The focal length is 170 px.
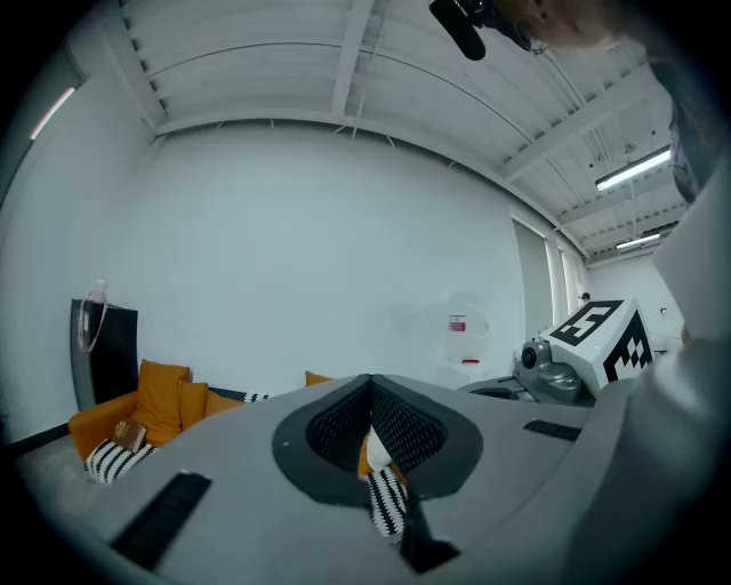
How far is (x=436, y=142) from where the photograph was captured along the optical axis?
1.253m

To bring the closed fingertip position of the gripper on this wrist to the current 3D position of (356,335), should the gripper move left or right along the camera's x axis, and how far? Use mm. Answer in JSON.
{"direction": "left", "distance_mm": 62}

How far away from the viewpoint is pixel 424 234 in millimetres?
1216

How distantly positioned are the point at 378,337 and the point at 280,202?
106.0 cm

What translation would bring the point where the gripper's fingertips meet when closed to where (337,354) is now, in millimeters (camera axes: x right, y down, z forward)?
(-171, 306, 832)

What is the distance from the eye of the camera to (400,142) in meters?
1.338

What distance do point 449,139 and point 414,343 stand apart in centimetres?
191.0

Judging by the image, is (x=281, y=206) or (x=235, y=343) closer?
(x=235, y=343)

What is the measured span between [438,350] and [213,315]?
4.688 ft

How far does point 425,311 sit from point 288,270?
35.65 inches

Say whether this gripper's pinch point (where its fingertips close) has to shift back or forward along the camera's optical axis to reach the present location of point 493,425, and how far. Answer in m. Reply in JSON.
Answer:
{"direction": "back", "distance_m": 0.068}

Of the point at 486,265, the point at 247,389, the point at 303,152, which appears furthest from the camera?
the point at 486,265

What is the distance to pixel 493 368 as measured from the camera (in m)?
1.245

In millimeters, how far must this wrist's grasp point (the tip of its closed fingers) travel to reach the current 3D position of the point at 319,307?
888

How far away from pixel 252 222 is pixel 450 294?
142.0 centimetres

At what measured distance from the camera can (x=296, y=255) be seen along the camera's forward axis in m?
0.960

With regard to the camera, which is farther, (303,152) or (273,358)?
(303,152)

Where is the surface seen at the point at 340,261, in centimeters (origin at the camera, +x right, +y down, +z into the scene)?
(-15.2, -18.6, 102.6)

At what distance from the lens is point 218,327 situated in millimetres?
782

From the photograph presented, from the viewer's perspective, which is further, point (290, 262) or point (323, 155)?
point (323, 155)

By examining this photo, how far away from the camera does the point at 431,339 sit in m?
1.108

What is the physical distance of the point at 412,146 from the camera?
137.2cm

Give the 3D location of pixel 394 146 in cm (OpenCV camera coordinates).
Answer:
(25.9, -132.3, 128.7)

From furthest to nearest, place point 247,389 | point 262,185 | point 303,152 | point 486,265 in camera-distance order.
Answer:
point 486,265 > point 303,152 > point 262,185 > point 247,389

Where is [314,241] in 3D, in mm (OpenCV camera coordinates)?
(-312, -305, 1000)

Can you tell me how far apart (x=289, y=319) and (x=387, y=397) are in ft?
3.041

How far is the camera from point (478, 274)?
1314 mm
